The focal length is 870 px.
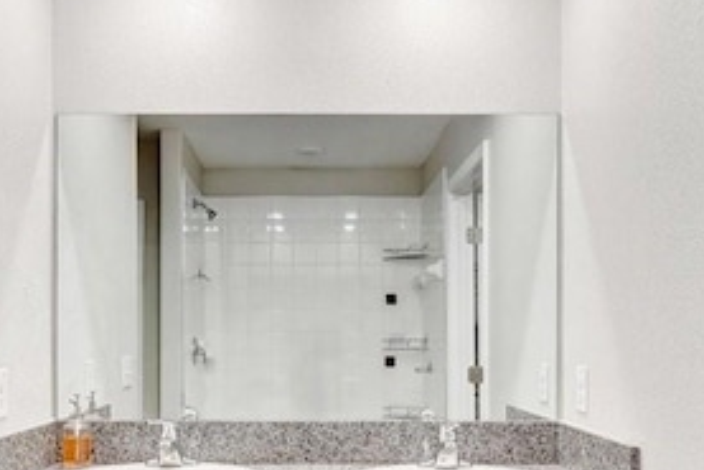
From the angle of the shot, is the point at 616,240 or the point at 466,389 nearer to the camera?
the point at 616,240

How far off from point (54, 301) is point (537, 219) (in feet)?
4.51

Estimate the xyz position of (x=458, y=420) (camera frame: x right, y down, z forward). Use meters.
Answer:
(0.30, 0.52, 2.41)

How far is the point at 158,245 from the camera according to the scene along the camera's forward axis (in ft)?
8.18

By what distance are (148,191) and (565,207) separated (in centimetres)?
117

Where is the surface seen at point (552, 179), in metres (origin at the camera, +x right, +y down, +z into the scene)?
(0.56, -0.15, 2.49)

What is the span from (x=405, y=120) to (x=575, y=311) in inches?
27.7

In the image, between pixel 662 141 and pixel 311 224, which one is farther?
pixel 311 224

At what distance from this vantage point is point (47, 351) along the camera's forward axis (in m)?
2.32

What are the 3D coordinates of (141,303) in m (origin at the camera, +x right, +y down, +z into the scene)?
(-0.61, 0.20, 2.47)

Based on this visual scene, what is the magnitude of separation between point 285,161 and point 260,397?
2.21 feet

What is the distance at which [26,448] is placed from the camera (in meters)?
2.10

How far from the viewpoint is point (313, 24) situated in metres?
2.50

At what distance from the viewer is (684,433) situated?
1614 mm

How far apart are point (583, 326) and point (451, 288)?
0.41m

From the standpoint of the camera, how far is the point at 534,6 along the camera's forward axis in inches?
99.7

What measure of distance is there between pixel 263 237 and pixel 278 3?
651 millimetres

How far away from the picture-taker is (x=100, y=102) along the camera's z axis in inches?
97.3

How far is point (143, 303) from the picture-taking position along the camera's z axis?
2470 millimetres

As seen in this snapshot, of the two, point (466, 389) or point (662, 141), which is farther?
point (466, 389)

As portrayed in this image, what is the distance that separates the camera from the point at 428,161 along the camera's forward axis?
252 centimetres
